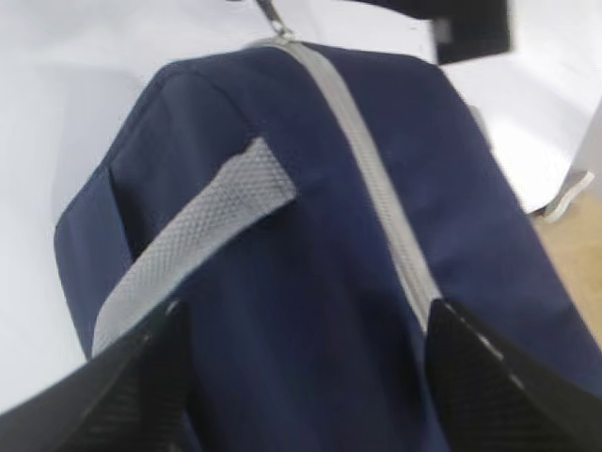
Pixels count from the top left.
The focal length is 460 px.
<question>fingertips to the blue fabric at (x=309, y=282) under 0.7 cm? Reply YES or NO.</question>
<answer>NO</answer>
